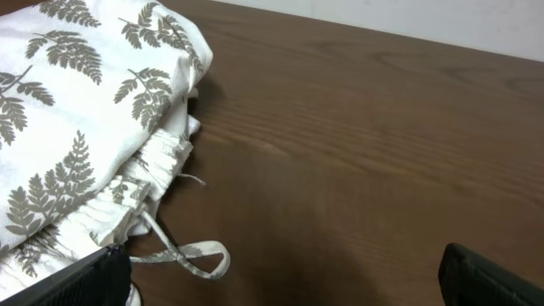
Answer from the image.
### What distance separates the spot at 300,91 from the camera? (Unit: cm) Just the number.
40.6

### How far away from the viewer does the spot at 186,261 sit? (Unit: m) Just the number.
0.236

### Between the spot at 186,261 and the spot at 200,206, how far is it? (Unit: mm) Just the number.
50

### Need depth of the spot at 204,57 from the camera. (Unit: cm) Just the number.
28.2

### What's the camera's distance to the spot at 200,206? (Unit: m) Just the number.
0.274

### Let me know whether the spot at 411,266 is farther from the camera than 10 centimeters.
yes

